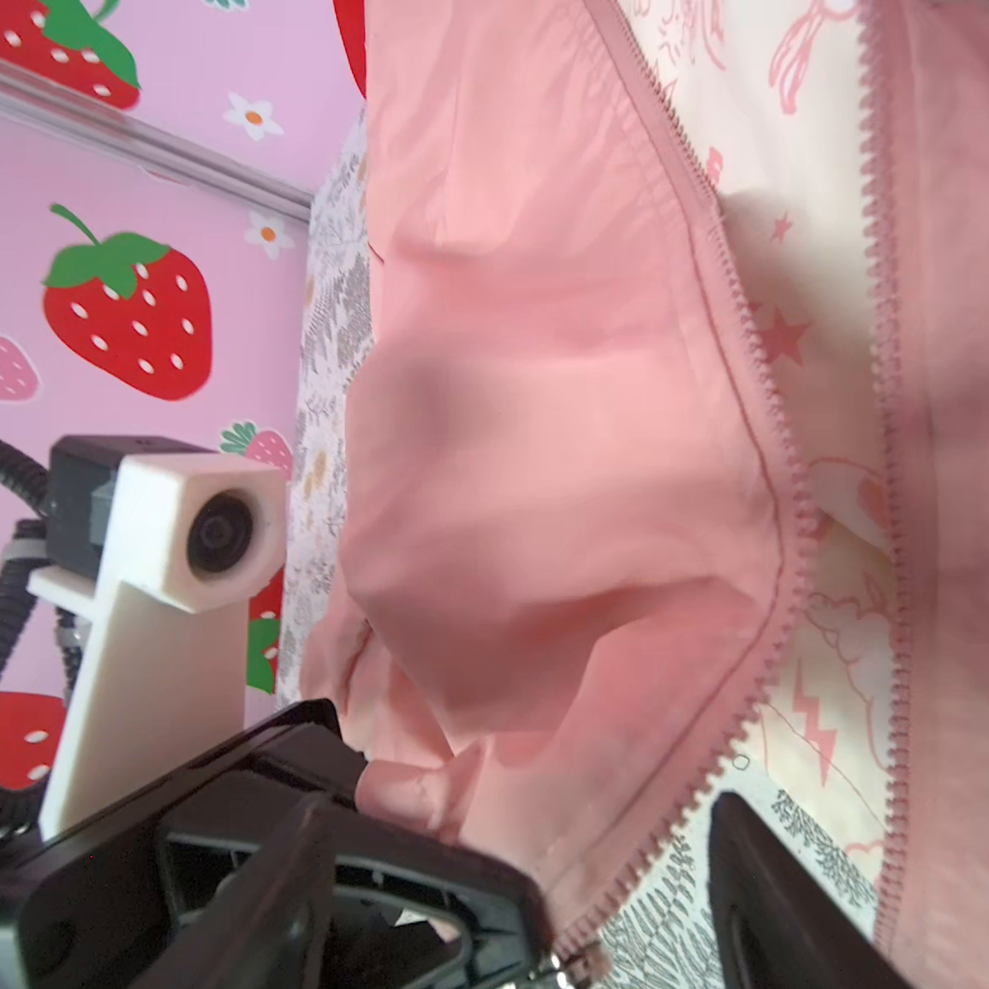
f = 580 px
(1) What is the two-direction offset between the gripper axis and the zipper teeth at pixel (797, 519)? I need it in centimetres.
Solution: right by 6 and up by 3
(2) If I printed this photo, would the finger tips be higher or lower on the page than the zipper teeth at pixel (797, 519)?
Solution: lower
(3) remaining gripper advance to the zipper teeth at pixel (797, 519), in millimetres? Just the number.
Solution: 44
